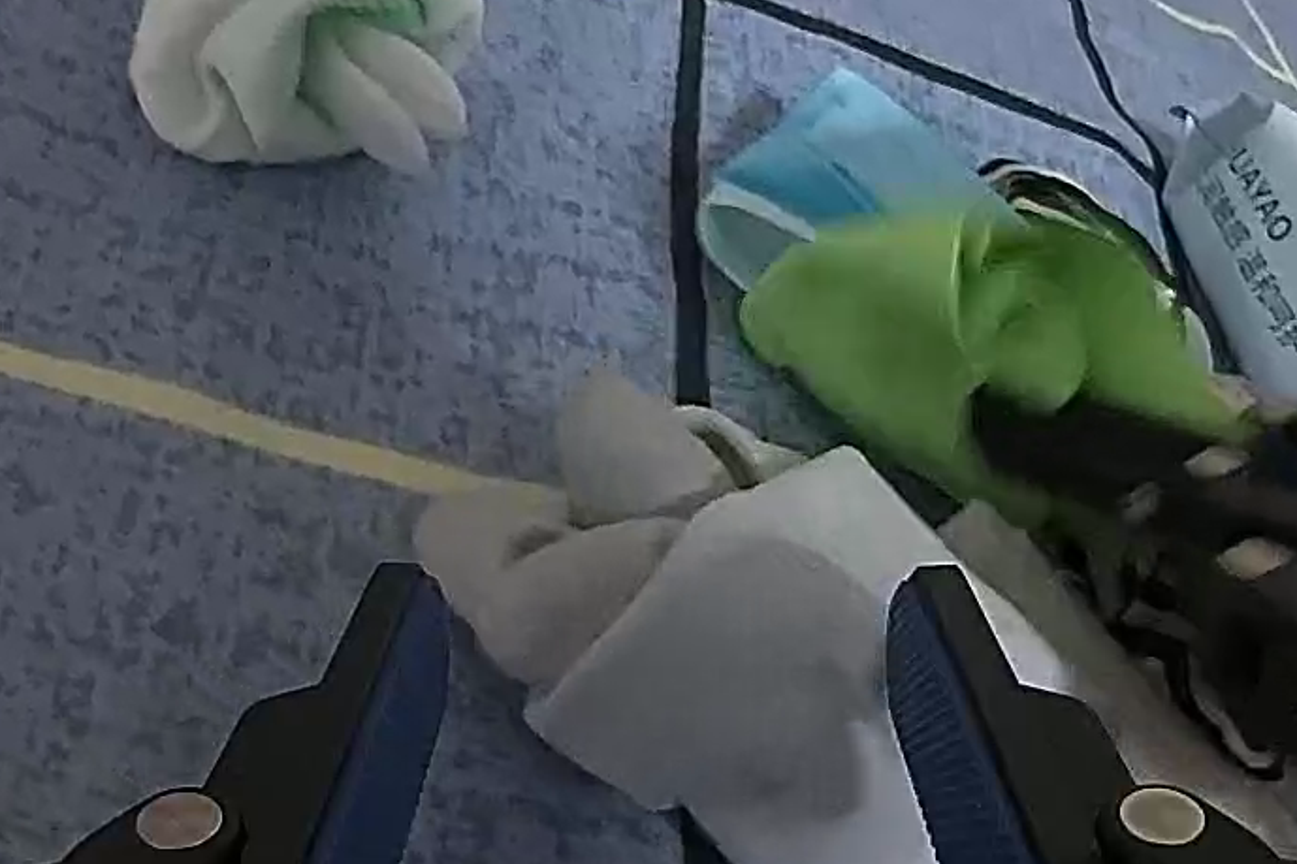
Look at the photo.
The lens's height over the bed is 0.160 meters.
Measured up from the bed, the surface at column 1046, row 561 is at 0.026 meters.
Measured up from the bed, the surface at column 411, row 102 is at 0.023 meters.
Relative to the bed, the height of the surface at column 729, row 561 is 0.041 meters.
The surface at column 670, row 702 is 0.024 meters above the bed.
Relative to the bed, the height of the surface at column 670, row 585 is 0.036 meters.
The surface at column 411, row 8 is 0.039 meters above the bed.
